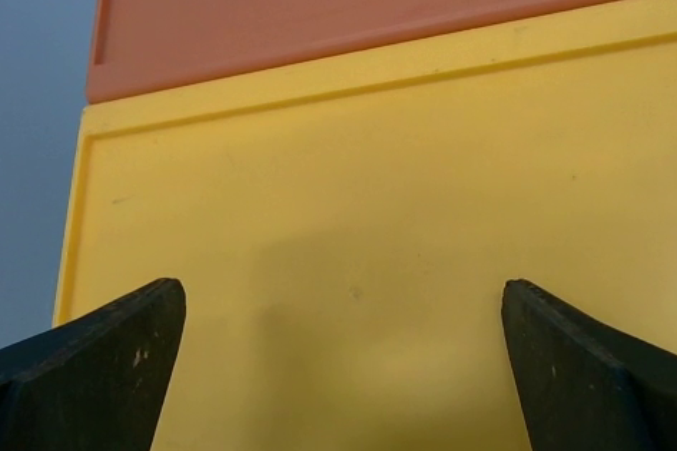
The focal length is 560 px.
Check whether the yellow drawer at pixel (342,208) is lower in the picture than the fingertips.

no

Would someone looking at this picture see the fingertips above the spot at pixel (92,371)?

yes

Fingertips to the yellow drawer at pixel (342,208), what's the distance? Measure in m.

about 0.038 metres

